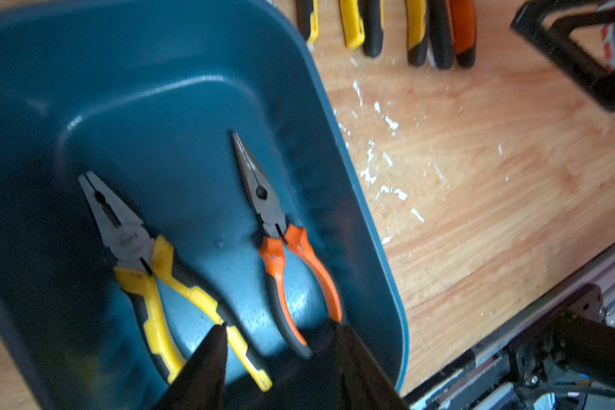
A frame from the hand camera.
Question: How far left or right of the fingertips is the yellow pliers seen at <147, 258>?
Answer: 78 mm to the left.

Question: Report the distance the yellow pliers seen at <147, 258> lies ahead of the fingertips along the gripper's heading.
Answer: 53 mm.

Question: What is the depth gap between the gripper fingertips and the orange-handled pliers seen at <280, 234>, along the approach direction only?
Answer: 87 mm.

